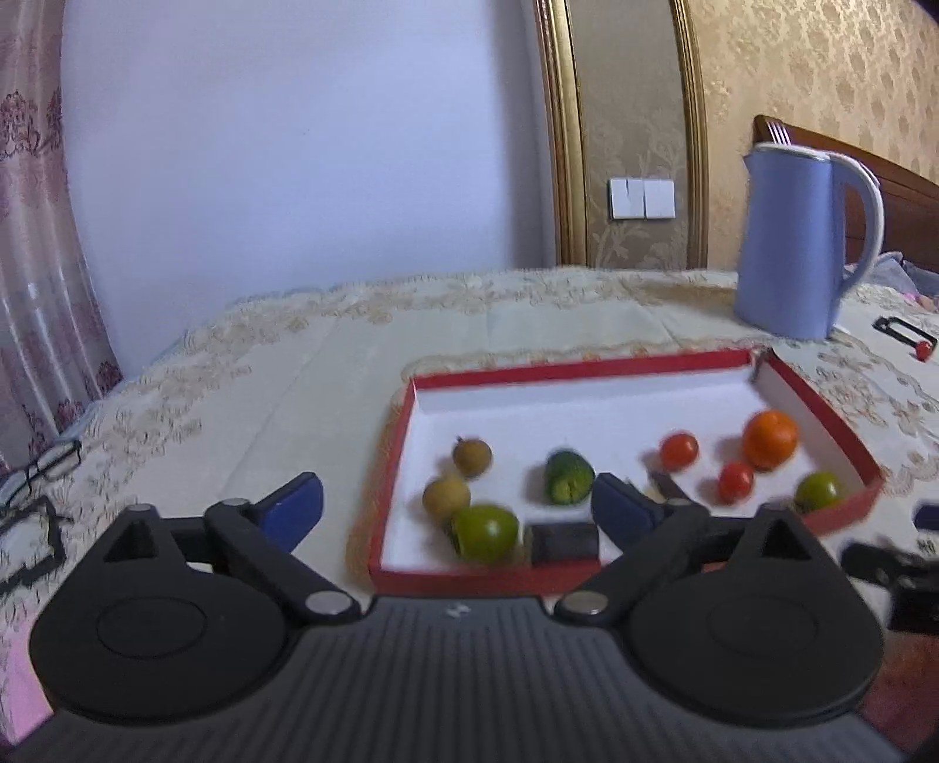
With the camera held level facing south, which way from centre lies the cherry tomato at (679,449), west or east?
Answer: West
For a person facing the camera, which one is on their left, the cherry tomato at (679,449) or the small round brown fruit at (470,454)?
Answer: The cherry tomato
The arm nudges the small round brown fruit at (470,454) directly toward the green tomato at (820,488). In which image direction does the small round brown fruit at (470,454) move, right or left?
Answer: Right
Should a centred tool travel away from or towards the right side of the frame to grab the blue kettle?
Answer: Towards
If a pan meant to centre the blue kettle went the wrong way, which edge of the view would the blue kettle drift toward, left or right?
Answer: Right
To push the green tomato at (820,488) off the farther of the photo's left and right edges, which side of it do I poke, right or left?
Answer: Right
